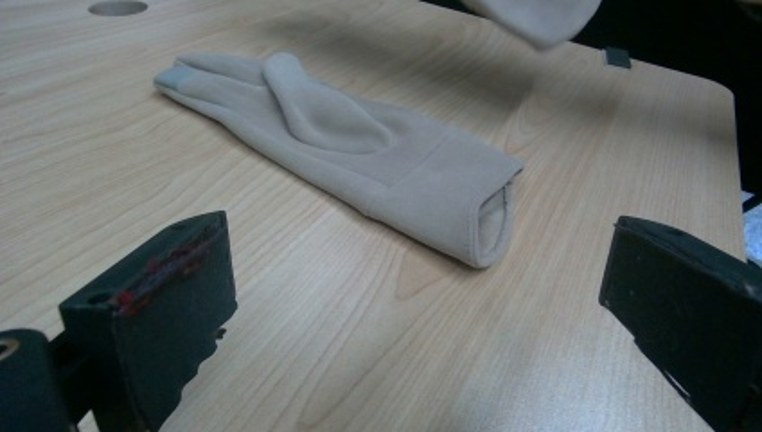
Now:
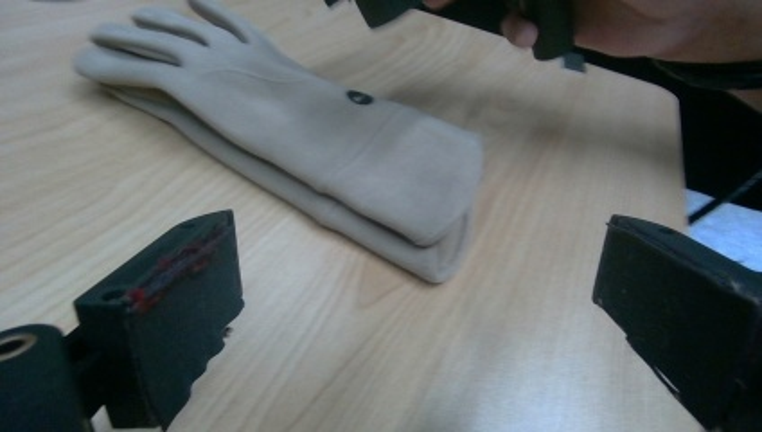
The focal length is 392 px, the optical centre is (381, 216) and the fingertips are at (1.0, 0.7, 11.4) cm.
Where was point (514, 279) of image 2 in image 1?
[555, 276]
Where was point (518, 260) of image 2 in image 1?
[559, 256]
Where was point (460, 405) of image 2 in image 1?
[499, 398]
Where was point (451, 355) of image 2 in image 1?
[490, 348]
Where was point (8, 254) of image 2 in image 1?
[79, 243]
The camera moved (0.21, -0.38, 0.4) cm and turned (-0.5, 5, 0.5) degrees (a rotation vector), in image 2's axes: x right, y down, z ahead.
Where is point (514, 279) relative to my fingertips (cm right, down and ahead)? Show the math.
Match in image 1: (555, 276)
Lens distortion: small
With the camera's turn undone = (555, 276) rotated by (0.5, -5, -0.5) degrees = (516, 269)
Shift in y = 269 - 279 = -10 px
Pixels from centre = 269 - 216 = 53 px
Depth = (focal length * move down - pixels from centre * move ahead) / shift = (392 * (-0.38) - 53 * 0.4) / (-10) = (-148.96 - 21.2) / (-10) = -170.16 / (-10) = 17.0 cm
Right of the camera = (x - centre x) * depth / focal length = (514 - 381) * 17.0 / 392 = 5.8 cm
Down from the camera = (y - centre y) * depth / focal length = (279 - 216) * 17.0 / 392 = 2.7 cm
Offset = (right, down, depth) - fingertips = (5.8, 2.7, 17.0) - (1.0, 0.7, 11.4) = (4.8, 2.0, 5.6) cm
Would closing now pinch that exact spot? no
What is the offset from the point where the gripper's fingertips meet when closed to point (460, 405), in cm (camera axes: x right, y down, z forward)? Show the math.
Match in image 1: (499, 398)
Lens distortion: small
With the camera's turn undone = (499, 398) rotated by (0.5, -5, -0.5) degrees = (464, 389)
Shift in y = 389 - 405 = -16 px
Pixels from centre = 389 - 216 = 173 px
Depth = (focal length * move down - pixels from centre * move ahead) / shift = (392 * (-0.38) - 173 * 0.4) / (-16) = (-148.96 - 69.2) / (-16) = -218.16 / (-16) = 13.6 cm
Right of the camera = (x - centre x) * depth / focal length = (460 - 381) * 13.6 / 392 = 2.7 cm
Down from the camera = (y - centre y) * depth / focal length = (405 - 216) * 13.6 / 392 = 6.6 cm
Offset = (right, down, depth) - fingertips = (2.7, 6.6, 13.6) - (1.0, 0.7, 11.4) = (1.7, 5.9, 2.2) cm
Would closing now pinch that exact spot? no
